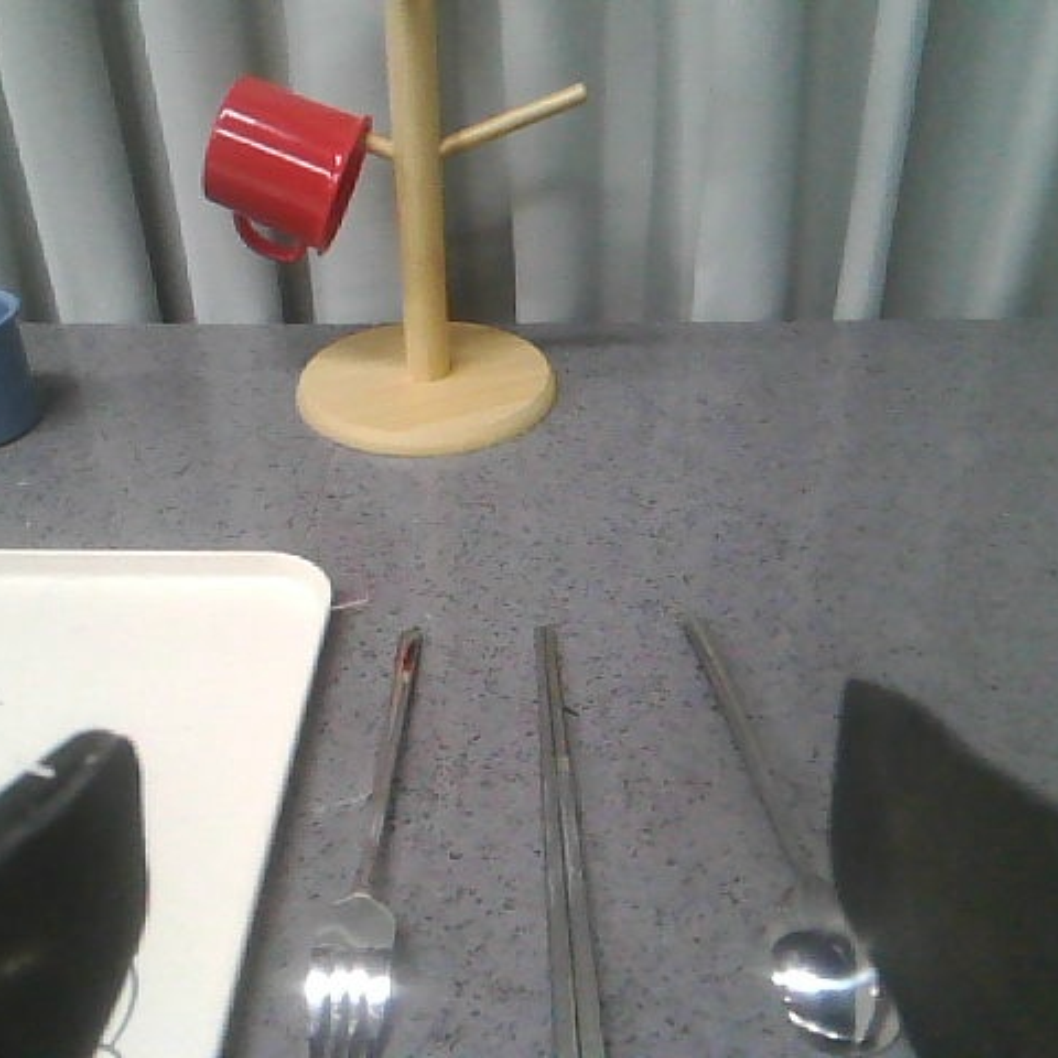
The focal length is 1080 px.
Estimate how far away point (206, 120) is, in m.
0.684
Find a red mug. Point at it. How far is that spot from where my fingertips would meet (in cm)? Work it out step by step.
Where the fingertips would meet: pixel (501, 801), depth: about 11.7 cm
Red mug: pixel (287, 153), depth: about 54.7 cm
Ahead = object depth - fingertip depth = 54.7 - 11.7 = 43.0 cm
Right of the fingertips: about -9.6 cm
Down from the fingertips: about -20.8 cm
Straight-line distance = sqrt(ahead^2 + right^2 + down^2) = sqrt(43.0^2 + (-9.6)^2 + (-20.8)^2) = 48.7 cm
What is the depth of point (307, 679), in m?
0.413
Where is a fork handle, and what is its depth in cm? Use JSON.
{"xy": [408, 644], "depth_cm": 44.6}
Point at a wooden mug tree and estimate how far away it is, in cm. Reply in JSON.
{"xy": [424, 386], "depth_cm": 61.6}
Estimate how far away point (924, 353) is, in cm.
65.9
